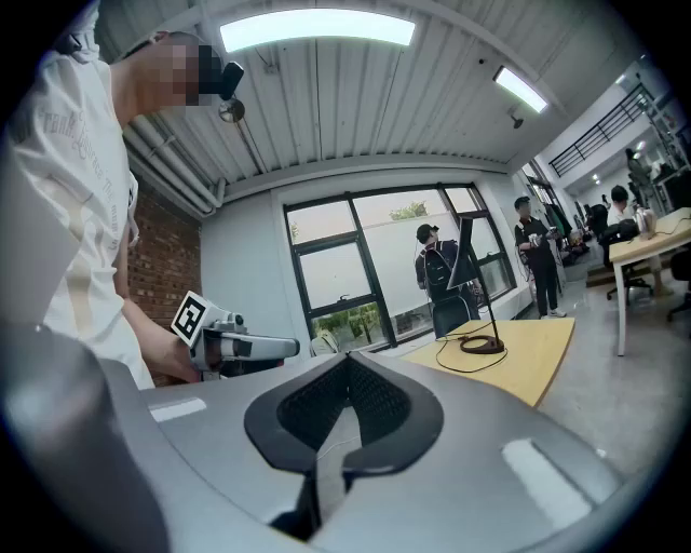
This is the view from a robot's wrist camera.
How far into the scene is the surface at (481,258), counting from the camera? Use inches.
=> About 90.6 inches from the camera.
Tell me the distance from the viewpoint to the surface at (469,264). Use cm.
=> 55.7 centimetres or so.
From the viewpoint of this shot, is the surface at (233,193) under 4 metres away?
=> Yes
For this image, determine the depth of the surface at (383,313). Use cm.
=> It's 197.1 centimetres away.
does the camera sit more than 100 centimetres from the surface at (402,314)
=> Yes
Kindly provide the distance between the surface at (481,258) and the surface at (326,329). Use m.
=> Close to 2.707 metres.
